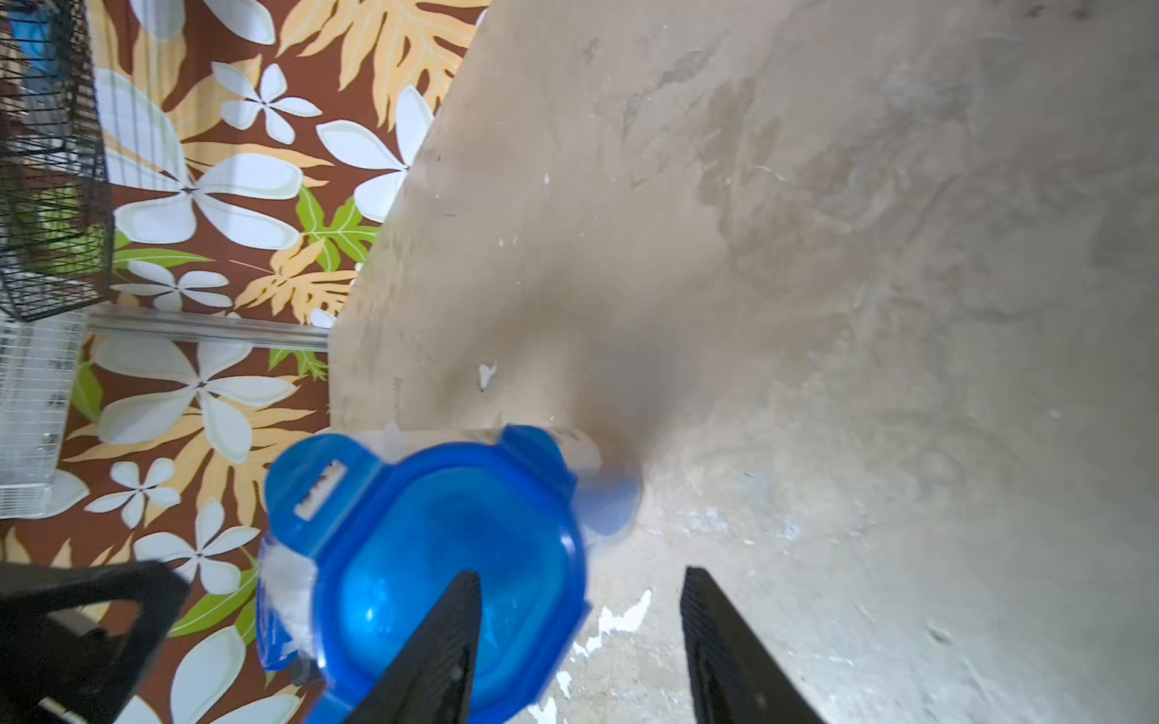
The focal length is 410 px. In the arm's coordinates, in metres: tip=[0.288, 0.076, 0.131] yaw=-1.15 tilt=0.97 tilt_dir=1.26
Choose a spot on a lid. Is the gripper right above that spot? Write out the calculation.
Lid: pixel (439, 552)
Spot straight below the gripper: (787, 511)
Gap right in the picture ≈ -0.060 m
Gap up in the picture ≈ -0.004 m
Picture right, in the arm's axes = (cos(yaw), sin(yaw)) = (cos(-1.15), sin(-1.15)) = (0.408, -0.913)
Picture up, in the arm's axes = (-sin(yaw), cos(yaw)) = (0.913, 0.408)
Move = gap right × picture right + gap up × picture up = -0.060 × (0.408, -0.913) + (-0.004) × (0.913, 0.408) = (-0.028, 0.053) m
New position = tip + move = (0.288, 0.076) + (-0.028, 0.053) = (0.260, 0.129) m
Length of the move = √((-0.028)² + 0.053²) = 0.060 m
Lined up (within 0.02 m)? 0.060 ≥ 0.02, so no
